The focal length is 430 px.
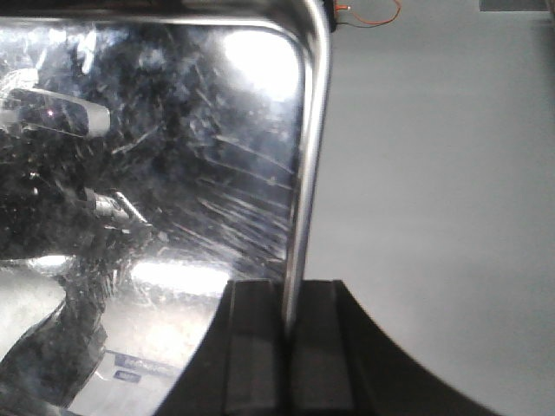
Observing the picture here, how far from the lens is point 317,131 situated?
0.131m

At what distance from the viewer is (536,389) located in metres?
1.102

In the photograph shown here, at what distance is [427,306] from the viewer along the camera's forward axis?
3.560 feet

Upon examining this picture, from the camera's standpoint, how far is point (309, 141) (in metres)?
0.135

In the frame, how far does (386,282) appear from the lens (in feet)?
3.640

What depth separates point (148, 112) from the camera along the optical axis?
19.8cm

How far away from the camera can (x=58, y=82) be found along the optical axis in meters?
0.215

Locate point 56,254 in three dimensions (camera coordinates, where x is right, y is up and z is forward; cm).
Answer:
(-9.8, -2.7, 19.3)

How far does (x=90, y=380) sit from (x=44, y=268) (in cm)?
6.0

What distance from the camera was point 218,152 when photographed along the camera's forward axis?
0.188 meters

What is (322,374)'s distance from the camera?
0.081m

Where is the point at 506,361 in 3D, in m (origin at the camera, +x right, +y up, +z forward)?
(0.575, -0.420, 1.071)

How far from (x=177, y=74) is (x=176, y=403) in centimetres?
15.7

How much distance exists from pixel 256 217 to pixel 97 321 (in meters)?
0.085

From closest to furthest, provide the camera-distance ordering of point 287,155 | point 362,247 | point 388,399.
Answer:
point 388,399 → point 287,155 → point 362,247

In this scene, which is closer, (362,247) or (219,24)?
(219,24)

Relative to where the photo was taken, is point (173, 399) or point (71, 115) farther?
point (71, 115)

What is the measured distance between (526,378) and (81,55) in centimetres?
125.4

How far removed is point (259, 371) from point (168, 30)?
16.8 cm

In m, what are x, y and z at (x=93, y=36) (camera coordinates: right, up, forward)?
(-0.090, 0.077, 0.211)

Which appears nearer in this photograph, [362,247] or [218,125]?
[218,125]

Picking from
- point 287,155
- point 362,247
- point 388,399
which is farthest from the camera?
point 362,247

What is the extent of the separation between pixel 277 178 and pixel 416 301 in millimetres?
1026
